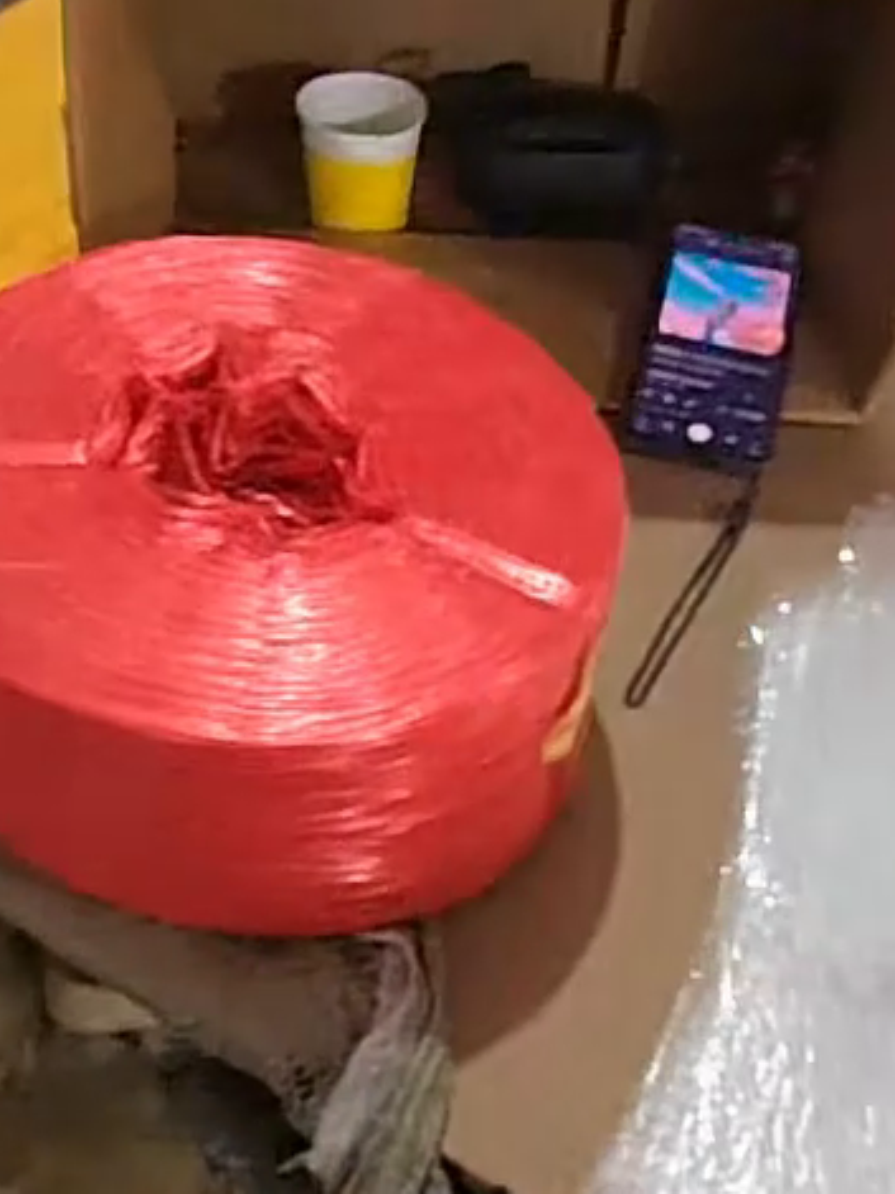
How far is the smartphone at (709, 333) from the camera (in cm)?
75.5
